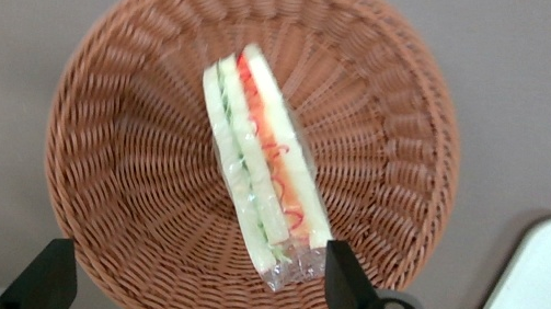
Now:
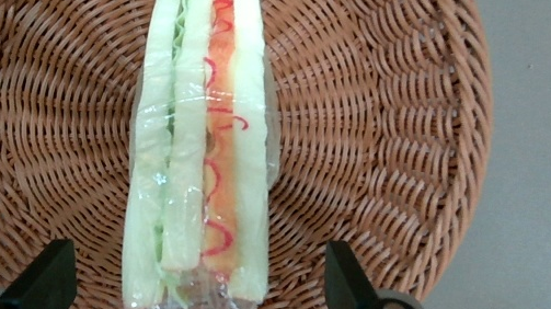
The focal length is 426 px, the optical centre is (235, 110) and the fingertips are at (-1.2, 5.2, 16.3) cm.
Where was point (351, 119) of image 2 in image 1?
[361, 149]
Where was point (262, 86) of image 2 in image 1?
[289, 122]
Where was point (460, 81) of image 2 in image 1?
[434, 126]
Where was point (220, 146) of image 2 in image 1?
[277, 167]
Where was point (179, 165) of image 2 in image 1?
[258, 186]
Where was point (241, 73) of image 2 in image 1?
[273, 119]
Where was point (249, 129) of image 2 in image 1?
[290, 151]
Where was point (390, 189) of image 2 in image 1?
[393, 198]
